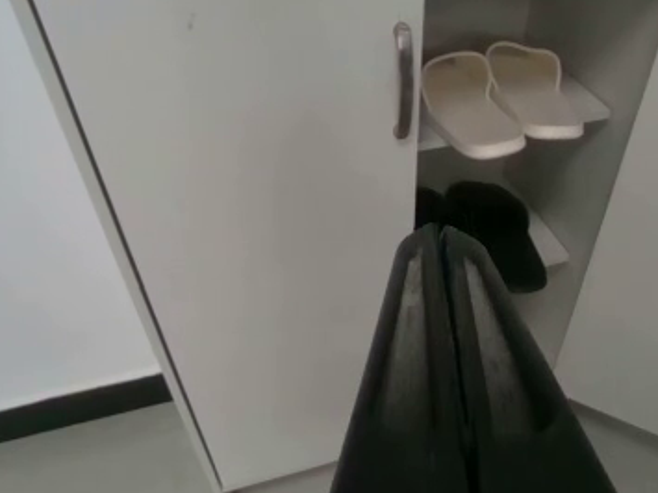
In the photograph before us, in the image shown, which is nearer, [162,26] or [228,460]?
[162,26]

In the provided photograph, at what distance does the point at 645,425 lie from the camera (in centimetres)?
88.6

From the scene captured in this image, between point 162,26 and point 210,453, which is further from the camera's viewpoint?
point 210,453

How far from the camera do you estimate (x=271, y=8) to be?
0.448 meters

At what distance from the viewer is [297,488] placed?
3.298ft

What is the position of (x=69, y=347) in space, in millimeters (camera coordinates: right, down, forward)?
(-427, 168, 1036)

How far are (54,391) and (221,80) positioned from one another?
82.5cm

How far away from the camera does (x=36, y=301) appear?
3.152 ft

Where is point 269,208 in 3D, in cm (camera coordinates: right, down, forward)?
(-5.4, -3.4, 56.2)

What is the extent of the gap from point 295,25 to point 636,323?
604 millimetres

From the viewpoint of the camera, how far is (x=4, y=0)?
0.696 meters

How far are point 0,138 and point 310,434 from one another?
546 mm

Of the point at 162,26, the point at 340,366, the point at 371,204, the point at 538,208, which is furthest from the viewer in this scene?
the point at 538,208

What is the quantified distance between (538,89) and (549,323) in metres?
0.397

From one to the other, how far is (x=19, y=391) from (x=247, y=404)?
54.0 cm

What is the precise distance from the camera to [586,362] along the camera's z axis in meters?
0.868

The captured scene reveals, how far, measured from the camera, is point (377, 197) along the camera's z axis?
588 millimetres

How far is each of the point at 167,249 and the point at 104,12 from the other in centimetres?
21.0

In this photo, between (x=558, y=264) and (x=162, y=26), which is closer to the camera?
(x=162, y=26)

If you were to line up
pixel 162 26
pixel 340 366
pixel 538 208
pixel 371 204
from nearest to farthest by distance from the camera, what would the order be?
pixel 162 26 → pixel 371 204 → pixel 340 366 → pixel 538 208

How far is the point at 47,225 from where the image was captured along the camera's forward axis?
2.894 feet

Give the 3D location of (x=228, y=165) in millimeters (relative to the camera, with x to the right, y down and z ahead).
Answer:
(-83, -67, 522)

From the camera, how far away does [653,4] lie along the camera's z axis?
1.906ft
